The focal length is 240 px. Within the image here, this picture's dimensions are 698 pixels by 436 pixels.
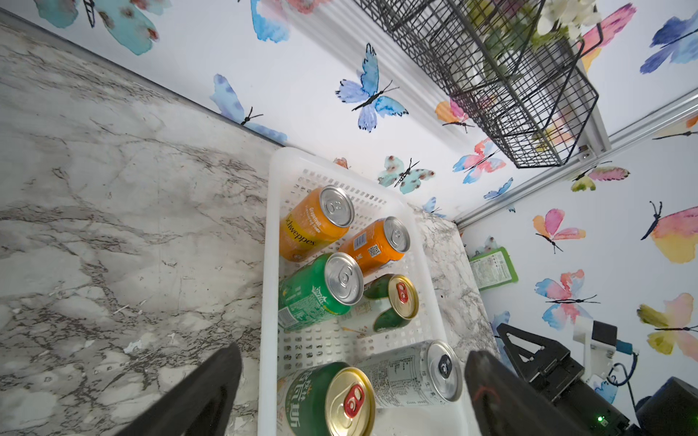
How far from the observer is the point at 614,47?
0.428 metres

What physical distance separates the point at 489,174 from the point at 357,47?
1.537 ft

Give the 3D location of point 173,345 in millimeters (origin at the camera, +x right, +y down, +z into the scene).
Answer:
(-175, 113, 240)

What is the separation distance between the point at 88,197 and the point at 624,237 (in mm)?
949

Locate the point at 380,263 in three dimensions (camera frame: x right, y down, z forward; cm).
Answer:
(4.0, 5.6, 34.8)

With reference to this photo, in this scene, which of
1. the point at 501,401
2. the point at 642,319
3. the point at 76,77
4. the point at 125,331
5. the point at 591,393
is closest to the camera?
the point at 501,401

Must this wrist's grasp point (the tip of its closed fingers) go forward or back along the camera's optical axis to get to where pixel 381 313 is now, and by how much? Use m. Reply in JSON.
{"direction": "forward", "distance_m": 0.197}

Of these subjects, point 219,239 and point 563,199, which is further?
point 563,199

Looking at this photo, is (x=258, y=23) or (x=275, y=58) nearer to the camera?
(x=258, y=23)

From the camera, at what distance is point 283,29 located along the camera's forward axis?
329 mm

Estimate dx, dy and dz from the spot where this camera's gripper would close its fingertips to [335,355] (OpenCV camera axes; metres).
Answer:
(-0.024, 0.122, 0.243)

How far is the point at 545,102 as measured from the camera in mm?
418

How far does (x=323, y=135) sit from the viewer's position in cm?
46.8

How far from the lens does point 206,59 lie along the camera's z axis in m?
0.343

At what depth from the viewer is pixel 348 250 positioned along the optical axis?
378 millimetres

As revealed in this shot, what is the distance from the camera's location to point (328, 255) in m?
0.254

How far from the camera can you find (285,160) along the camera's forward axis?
29.5 centimetres

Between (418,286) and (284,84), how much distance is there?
360 mm

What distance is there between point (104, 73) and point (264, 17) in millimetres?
209

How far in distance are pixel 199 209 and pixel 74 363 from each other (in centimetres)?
16.9

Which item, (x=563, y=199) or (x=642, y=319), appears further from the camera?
(x=563, y=199)

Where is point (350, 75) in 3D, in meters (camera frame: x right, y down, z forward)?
(-0.003, -0.219, 0.389)

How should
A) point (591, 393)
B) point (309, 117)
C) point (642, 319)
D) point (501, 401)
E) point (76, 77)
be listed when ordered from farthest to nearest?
1. point (642, 319)
2. point (309, 117)
3. point (591, 393)
4. point (76, 77)
5. point (501, 401)

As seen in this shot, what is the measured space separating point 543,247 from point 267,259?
0.752 meters

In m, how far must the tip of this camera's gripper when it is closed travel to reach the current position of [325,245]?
0.218

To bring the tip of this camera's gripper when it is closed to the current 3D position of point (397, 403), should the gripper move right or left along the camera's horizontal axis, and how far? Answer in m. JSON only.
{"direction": "right", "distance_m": 0.049}

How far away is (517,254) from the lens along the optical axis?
0.717 metres
